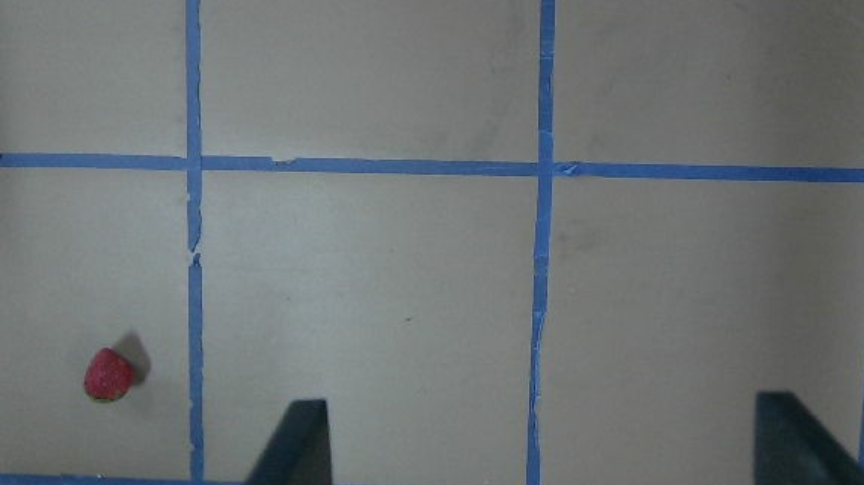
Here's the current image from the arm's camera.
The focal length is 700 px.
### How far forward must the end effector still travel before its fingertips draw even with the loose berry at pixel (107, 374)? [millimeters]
297

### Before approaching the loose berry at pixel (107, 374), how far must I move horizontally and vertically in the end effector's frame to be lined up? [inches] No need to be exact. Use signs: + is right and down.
[-11, 5]

